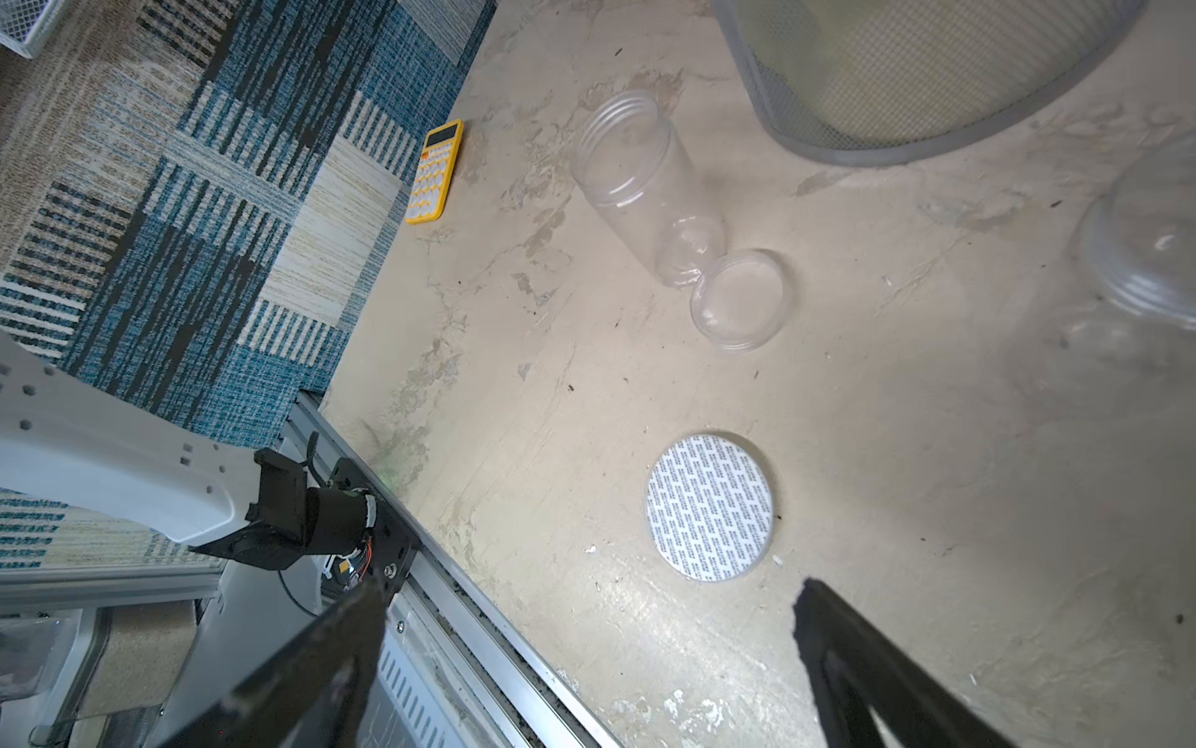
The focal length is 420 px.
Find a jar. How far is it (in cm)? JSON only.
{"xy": [641, 198], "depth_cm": 24.6}
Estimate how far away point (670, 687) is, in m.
0.259
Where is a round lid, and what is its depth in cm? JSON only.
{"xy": [707, 487], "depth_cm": 27.7}
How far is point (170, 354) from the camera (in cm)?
56.2
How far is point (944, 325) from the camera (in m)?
0.232
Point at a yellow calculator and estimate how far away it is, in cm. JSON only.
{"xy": [430, 191], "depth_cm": 59.8}
